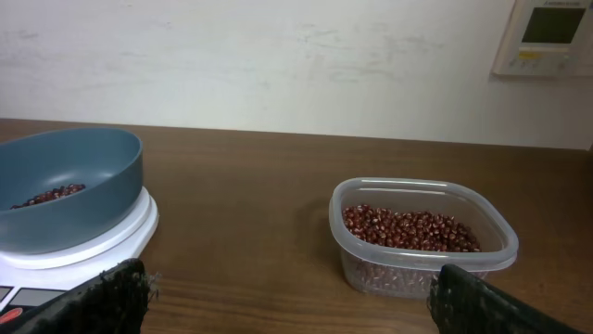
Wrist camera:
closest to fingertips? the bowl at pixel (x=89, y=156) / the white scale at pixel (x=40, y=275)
the white scale
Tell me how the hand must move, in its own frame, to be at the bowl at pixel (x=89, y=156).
left by 10.0 inches / down by 2.7 inches / forward by 10.5 inches
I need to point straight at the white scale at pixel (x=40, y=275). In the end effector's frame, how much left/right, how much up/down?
left by 9.1 inches / down by 5.1 inches
